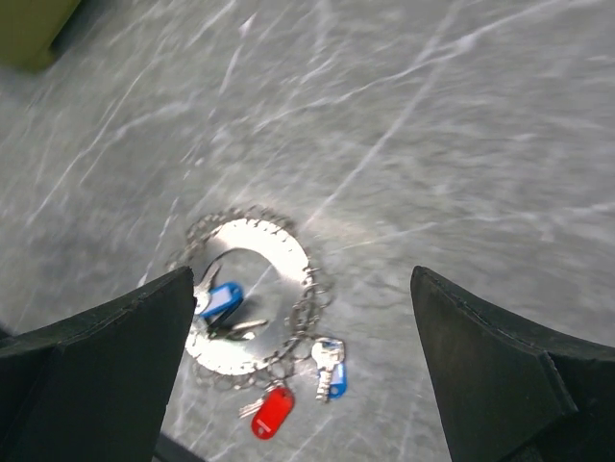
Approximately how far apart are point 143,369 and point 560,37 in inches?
15.17

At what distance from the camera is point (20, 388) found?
0.206 feet

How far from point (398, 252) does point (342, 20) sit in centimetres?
24.3

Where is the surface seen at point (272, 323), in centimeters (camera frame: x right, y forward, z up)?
(-3.8, 33.9, -8.5)

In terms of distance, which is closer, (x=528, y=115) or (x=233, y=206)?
(x=528, y=115)

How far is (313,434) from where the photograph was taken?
31.0 centimetres

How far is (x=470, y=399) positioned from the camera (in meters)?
0.094

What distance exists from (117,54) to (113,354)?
0.494 m

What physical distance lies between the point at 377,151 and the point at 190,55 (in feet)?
0.834

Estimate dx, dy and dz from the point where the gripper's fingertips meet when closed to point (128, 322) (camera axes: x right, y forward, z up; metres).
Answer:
(-0.043, -0.052, -0.006)

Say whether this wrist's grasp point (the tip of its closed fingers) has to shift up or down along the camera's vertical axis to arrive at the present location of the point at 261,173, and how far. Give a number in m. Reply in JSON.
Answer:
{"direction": "up", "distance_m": 0.073}

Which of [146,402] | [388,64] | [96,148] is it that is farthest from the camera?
[96,148]

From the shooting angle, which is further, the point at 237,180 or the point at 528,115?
the point at 237,180

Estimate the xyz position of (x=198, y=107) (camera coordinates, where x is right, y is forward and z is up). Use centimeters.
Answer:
(-12.8, 41.4, 13.4)

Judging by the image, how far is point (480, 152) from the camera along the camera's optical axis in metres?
0.315

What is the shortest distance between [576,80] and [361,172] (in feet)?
0.616

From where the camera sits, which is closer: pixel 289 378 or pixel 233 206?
pixel 289 378

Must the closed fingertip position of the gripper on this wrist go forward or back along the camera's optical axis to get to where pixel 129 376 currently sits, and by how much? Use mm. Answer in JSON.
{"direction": "back", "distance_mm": 51}

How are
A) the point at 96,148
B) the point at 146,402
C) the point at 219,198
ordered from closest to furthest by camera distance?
the point at 146,402
the point at 219,198
the point at 96,148

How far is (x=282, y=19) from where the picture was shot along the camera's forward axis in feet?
1.322

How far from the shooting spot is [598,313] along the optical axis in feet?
0.881

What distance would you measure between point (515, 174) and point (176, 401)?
36.2 centimetres

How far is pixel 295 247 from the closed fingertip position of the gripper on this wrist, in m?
0.198

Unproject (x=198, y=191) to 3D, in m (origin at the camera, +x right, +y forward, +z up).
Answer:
(-0.121, 0.392, 0.039)

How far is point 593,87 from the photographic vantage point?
0.980ft

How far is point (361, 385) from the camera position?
30.7 centimetres

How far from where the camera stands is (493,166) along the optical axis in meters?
0.310
